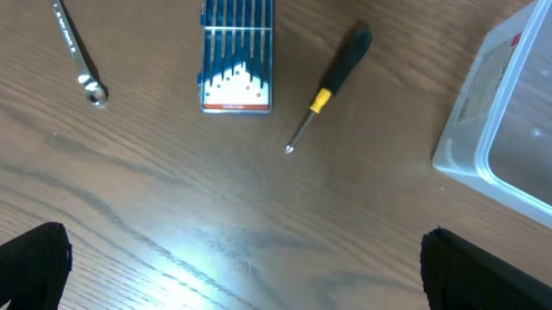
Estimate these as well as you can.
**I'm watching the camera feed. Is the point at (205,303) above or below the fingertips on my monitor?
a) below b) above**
a)

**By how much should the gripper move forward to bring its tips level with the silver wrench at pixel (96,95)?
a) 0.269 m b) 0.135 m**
a)

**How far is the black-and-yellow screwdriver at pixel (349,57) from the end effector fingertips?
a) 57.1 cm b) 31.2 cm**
b)

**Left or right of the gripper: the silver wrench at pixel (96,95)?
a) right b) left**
b)

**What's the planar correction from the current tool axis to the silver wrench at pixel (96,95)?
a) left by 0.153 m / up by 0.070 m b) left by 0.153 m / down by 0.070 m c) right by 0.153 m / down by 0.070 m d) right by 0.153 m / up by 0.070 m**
b)

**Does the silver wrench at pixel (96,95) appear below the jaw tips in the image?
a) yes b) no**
b)

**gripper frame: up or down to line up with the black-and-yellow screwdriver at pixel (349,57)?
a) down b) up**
a)

